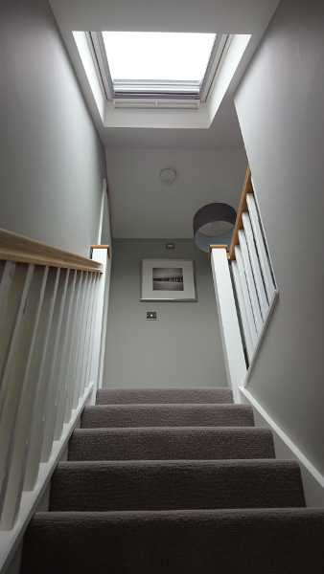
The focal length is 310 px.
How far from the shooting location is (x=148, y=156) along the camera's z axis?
3439 millimetres

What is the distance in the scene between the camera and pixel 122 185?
3.75 metres

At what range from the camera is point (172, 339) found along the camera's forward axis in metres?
3.83

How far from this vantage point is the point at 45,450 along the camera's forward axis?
1035 mm

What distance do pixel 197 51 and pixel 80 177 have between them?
168 cm

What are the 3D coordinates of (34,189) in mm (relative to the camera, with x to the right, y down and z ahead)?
(-542, -415, 1304)

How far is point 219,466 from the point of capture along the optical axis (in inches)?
44.0

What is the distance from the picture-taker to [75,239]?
198 cm

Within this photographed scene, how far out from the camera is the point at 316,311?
1.13m

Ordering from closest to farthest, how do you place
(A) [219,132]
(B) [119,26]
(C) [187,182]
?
1. (B) [119,26]
2. (A) [219,132]
3. (C) [187,182]

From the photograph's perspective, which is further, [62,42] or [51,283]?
[62,42]

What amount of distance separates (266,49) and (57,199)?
1.52 meters

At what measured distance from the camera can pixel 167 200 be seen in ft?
13.1

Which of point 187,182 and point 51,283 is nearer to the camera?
point 51,283

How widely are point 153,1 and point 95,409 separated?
2293 millimetres

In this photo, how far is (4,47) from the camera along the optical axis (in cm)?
105

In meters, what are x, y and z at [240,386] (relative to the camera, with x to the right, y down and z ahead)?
(0.49, 0.62, 1.90)

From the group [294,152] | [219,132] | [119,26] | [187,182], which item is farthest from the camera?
[187,182]

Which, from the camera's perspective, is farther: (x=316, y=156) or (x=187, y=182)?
(x=187, y=182)

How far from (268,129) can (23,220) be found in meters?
1.33

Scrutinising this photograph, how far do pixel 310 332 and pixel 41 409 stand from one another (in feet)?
3.32

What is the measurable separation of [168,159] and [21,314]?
10.1 ft

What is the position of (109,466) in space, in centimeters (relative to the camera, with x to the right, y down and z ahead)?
(-19, 64, 110)
